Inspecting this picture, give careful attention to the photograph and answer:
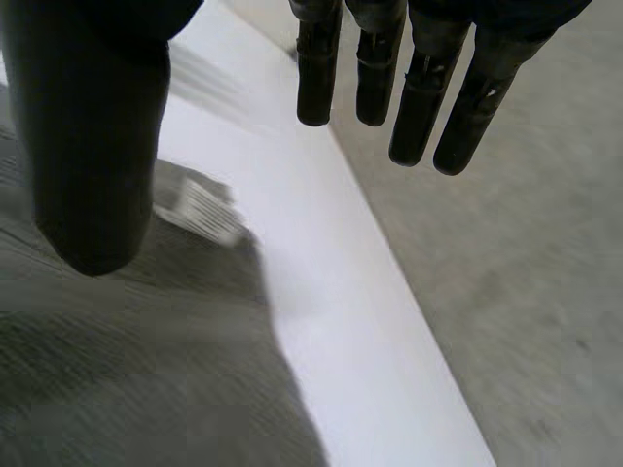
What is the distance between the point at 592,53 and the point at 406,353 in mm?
465

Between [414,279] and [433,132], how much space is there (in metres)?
0.238

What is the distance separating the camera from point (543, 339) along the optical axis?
49.5 cm

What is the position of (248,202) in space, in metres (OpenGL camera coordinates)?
(-0.063, 0.029, -0.405)

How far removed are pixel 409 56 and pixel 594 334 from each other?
1.649 feet

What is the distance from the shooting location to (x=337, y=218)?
1.800ft

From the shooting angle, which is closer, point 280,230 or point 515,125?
point 280,230

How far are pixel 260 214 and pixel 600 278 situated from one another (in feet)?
1.383

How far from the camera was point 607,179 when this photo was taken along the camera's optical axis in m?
0.475

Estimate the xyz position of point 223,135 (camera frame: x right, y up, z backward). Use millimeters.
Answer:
(-97, 108, -439)

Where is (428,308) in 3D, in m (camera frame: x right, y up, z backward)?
(0.185, -0.121, -0.587)

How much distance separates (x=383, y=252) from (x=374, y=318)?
0.152 metres

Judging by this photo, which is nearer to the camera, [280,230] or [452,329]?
[280,230]

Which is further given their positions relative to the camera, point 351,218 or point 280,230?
point 351,218

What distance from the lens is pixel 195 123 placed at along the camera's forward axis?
408 mm

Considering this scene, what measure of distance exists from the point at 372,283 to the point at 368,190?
209 mm

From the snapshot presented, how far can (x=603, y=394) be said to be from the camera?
453 mm

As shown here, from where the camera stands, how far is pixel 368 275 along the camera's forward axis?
1.724 ft

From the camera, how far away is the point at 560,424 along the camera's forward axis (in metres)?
0.474

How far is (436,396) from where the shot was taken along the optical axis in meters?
0.487

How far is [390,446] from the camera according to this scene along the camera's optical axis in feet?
1.220
